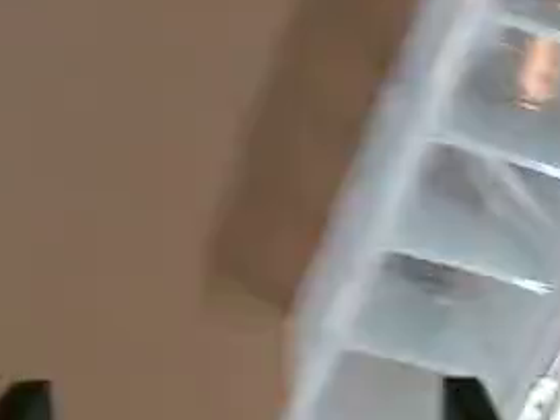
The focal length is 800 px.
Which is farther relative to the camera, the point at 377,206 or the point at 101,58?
the point at 101,58

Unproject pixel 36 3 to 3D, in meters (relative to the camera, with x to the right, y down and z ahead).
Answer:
(-0.127, -0.108, 0.408)

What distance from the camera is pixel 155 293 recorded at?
1.613ft

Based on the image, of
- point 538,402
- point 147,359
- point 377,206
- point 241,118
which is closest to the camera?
point 377,206

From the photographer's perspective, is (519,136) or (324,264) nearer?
(519,136)

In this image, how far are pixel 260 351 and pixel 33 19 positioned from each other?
0.795 ft

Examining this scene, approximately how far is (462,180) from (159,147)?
166mm

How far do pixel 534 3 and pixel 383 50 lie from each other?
0.08 m

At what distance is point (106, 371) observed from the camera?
0.52 metres

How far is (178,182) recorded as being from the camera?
457 mm

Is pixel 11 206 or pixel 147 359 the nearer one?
pixel 11 206

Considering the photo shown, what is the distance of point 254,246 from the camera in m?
0.48

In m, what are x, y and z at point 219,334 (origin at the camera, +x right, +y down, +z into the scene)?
(-0.037, 0.076, 0.506)

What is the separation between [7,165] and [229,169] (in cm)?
12.5

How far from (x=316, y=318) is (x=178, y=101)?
14.2 cm

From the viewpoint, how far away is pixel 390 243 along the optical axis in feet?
1.21

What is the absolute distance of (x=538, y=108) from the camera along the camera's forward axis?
41.6 cm

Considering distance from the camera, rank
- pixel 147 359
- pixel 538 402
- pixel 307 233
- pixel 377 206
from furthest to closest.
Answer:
pixel 147 359
pixel 307 233
pixel 538 402
pixel 377 206

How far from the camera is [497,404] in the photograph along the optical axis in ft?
1.37

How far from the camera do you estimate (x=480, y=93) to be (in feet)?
1.37

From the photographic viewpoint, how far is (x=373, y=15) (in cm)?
41.3

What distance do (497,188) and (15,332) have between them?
30.2cm

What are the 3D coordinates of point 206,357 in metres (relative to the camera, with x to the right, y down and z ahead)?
(-0.045, 0.091, 0.514)
